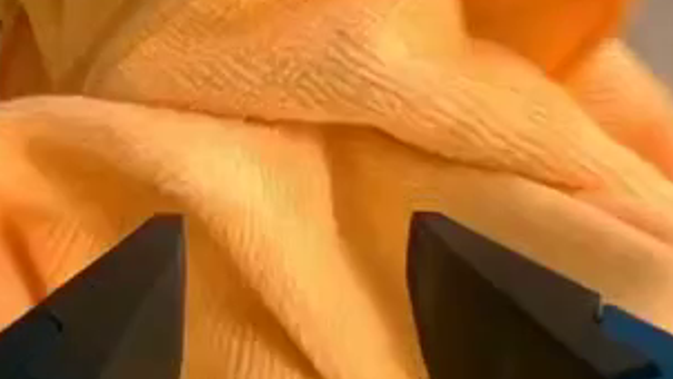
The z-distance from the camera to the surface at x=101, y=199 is 13.0cm.
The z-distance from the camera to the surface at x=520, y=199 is 13.8cm.
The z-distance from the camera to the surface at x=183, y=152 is 12.3cm.
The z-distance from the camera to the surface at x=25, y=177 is 12.6cm.
